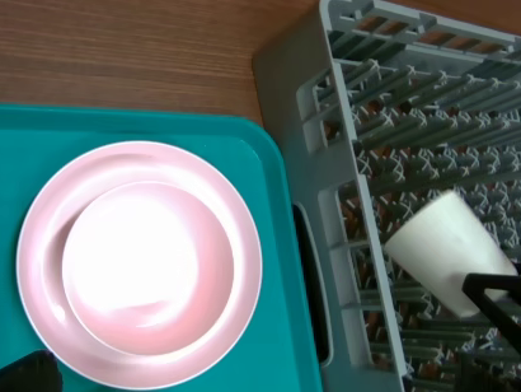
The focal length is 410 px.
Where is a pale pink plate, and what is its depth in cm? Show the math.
Position in the image: (163, 233)
Endpoints: (139, 141), (139, 388)
Span in pixels = 388 - 141 = 247 px
Physical span: about 18.1 cm
Depth = focal length * physical span / span in pixels = 410 * 18.1 / 247 = 30.0 cm
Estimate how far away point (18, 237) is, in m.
0.28
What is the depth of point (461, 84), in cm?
46.8
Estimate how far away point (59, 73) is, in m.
0.32
